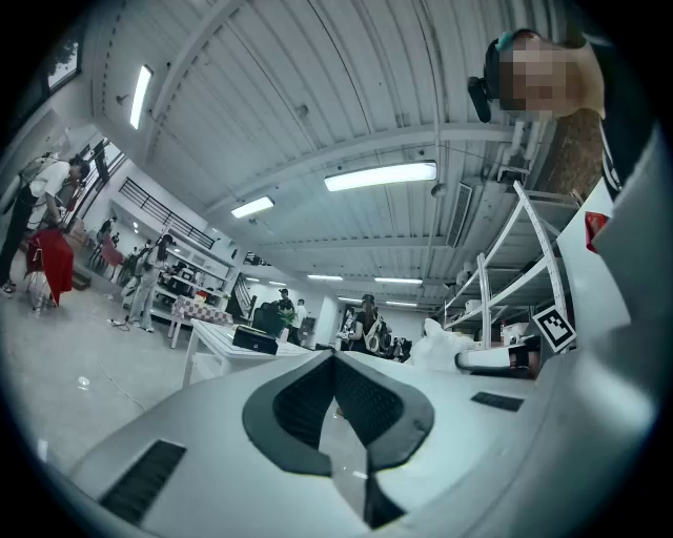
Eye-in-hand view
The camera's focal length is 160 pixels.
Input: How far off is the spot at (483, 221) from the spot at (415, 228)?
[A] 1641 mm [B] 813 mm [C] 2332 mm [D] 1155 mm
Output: [D] 1155 mm
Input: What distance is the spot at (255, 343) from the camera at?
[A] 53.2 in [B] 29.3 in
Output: [B] 29.3 in
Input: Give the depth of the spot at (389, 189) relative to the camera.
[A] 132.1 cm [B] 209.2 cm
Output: [B] 209.2 cm
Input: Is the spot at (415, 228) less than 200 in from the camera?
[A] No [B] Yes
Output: [B] Yes
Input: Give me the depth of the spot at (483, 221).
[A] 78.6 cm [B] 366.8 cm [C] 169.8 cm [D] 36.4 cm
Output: [C] 169.8 cm
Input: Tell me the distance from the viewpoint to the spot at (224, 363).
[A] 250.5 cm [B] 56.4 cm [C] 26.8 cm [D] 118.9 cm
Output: [B] 56.4 cm
